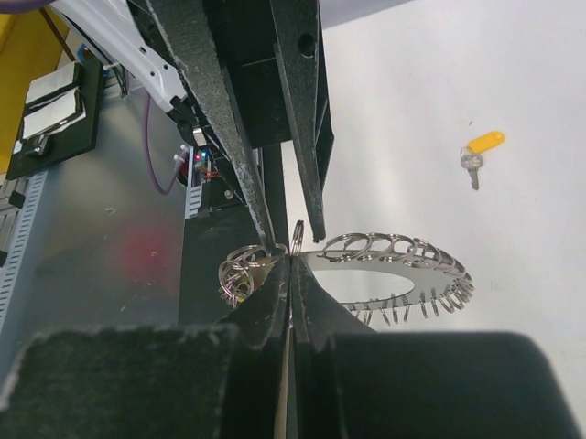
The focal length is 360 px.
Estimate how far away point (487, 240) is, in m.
0.41
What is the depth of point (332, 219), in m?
0.48
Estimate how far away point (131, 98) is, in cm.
74.2
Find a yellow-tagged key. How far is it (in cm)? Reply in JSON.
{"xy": [493, 139], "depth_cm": 46.0}
